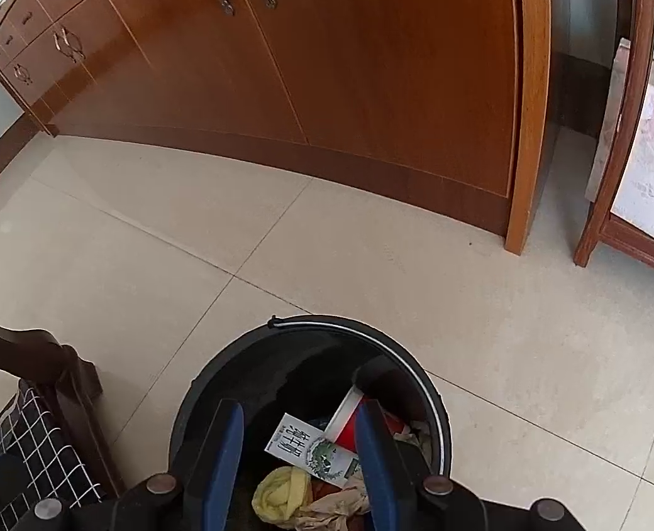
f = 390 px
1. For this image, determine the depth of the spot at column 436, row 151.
552 millimeters
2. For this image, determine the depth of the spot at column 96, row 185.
1142 millimeters
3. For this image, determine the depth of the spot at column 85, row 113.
1209 millimeters
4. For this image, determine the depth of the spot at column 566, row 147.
707 millimeters
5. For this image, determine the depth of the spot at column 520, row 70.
361 millimeters
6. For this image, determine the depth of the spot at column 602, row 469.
372 millimeters
